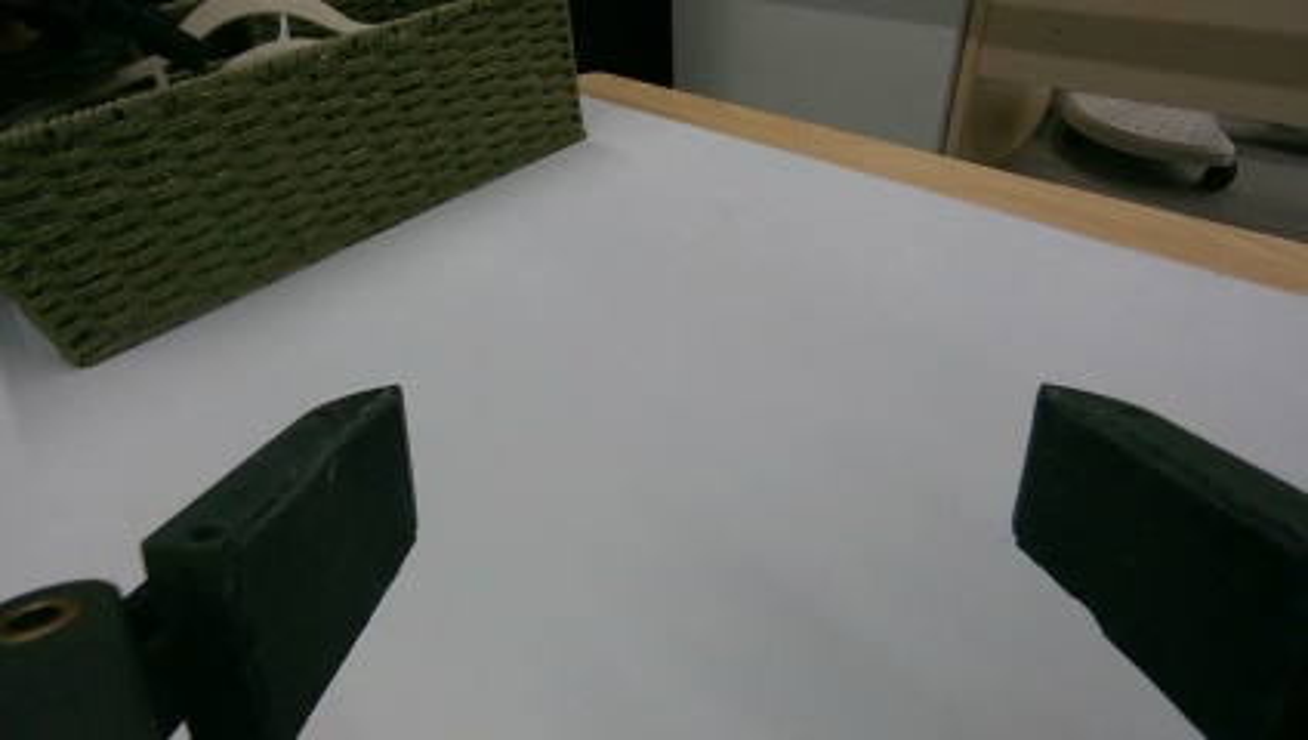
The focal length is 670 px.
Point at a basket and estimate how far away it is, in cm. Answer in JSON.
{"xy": [310, 171], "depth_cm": 40.7}
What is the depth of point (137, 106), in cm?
33.7
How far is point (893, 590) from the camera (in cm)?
22.9
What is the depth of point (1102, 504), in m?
0.079
